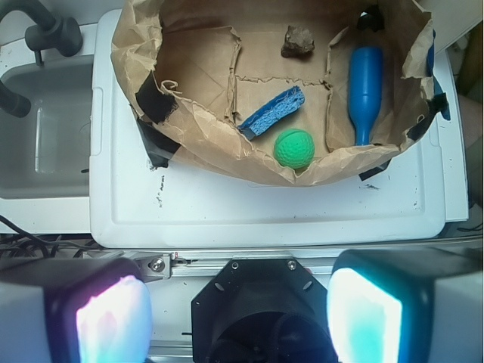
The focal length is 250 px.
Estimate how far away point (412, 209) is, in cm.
27.1
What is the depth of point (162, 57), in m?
0.29
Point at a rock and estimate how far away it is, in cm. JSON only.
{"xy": [298, 39], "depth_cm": 26.0}
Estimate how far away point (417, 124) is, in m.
0.15
